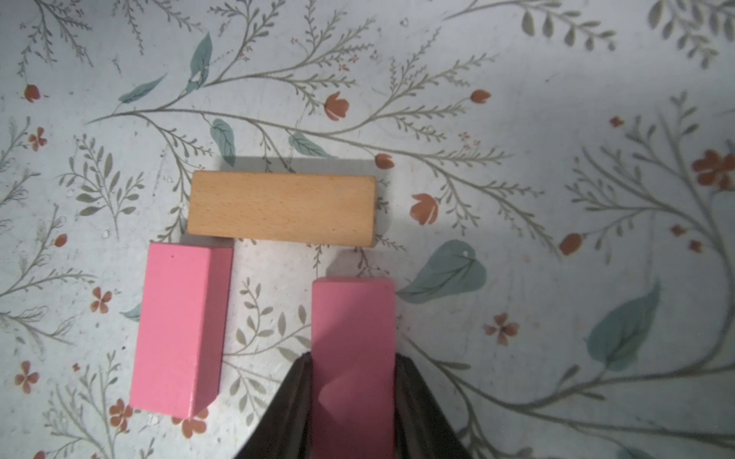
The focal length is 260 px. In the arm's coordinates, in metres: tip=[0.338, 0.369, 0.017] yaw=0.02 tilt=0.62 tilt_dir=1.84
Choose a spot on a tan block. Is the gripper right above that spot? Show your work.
Tan block: at (282, 209)
Spot straight below the gripper: (357, 372)
Error right in the picture ≈ -0.027 m
Error up in the picture ≈ 0.056 m
Picture right, in the arm's axes = (cos(yaw), sin(yaw)) = (cos(0.02), sin(0.02)) = (1.000, 0.020)
Picture up, in the arm's axes = (-sin(yaw), cos(yaw)) = (-0.020, 1.000)
Move = error right × picture right + error up × picture up = -0.027 × (1.000, 0.020) + 0.056 × (-0.020, 1.000) = (-0.028, 0.055) m
Goal = tip + move = (0.338, 0.369) + (-0.028, 0.055) = (0.310, 0.424) m
Length of the move = √((-0.028)² + 0.055²) = 0.062 m
Lined up (within 0.02 m)? 0.062 ≥ 0.02, so no
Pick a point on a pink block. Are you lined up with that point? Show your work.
Pink block: at (355, 318)
Spot straight below the gripper: (357, 372)
Error right in the picture ≈ 0.002 m
Error up in the picture ≈ 0.021 m
Picture right, in the arm's axes = (cos(yaw), sin(yaw)) = (cos(0.02), sin(0.02)) = (1.000, 0.020)
Picture up, in the arm's axes = (-sin(yaw), cos(yaw)) = (-0.020, 1.000)
Move = error right × picture right + error up × picture up = 0.002 × (1.000, 0.020) + 0.021 × (-0.020, 1.000) = (0.002, 0.021) m
Goal = tip + move = (0.338, 0.369) + (0.002, 0.021) = (0.340, 0.390) m
Length of the move = √(0.002² + 0.021²) = 0.021 m
Lined up (within 0.02 m)? 0.021 ≥ 0.02, so no
